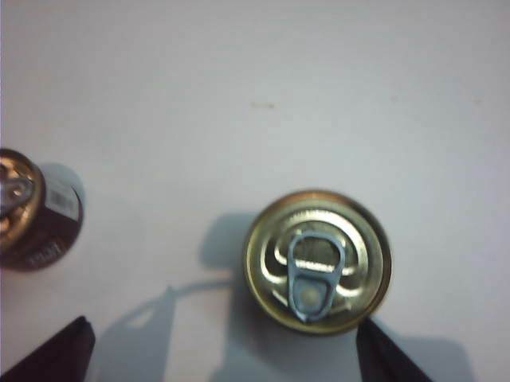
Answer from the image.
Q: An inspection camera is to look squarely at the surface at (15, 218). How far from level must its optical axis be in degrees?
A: 81
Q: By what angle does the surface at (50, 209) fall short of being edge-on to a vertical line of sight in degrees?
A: 0
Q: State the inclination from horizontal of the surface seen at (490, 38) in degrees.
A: 0
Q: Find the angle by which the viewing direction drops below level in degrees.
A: 68
